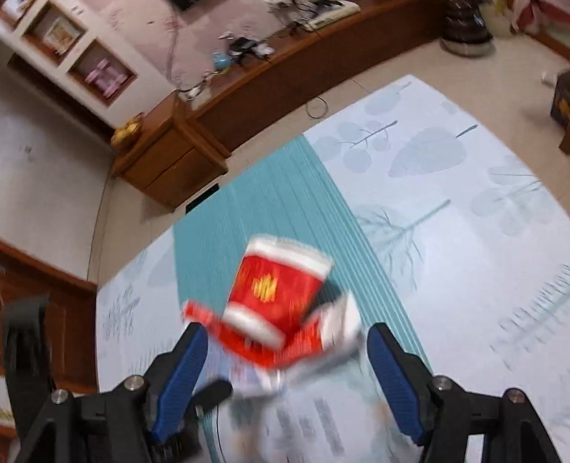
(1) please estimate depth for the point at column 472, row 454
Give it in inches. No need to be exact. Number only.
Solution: 5
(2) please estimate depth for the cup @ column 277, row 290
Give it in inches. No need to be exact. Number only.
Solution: 8
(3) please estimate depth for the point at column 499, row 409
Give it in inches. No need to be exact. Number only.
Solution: 2
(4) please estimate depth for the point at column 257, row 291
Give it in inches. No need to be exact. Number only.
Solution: 8
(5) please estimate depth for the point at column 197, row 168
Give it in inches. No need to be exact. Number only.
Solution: 58
